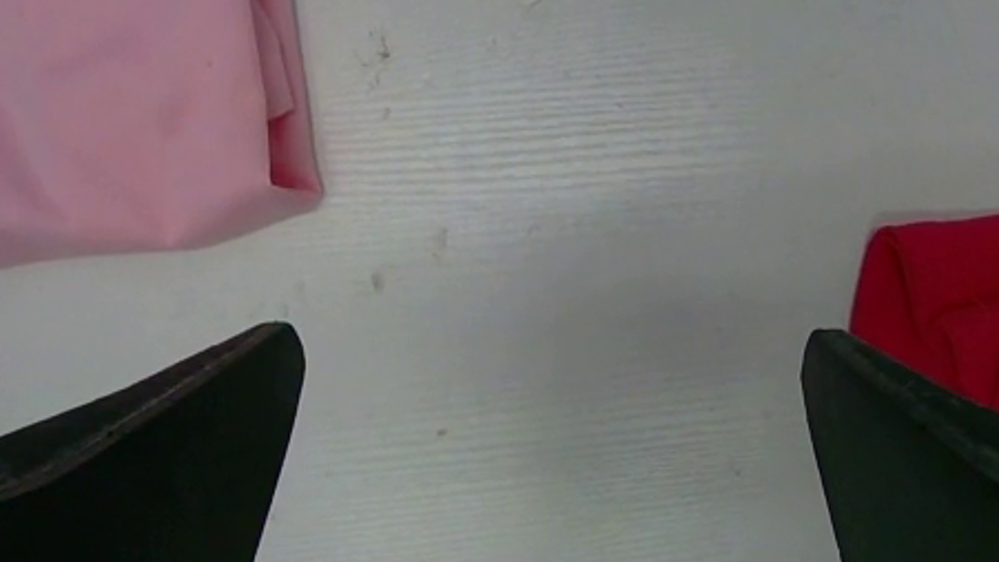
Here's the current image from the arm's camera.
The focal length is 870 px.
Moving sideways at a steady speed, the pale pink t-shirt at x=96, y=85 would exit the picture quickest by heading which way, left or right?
left
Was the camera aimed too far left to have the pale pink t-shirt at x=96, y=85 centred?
no
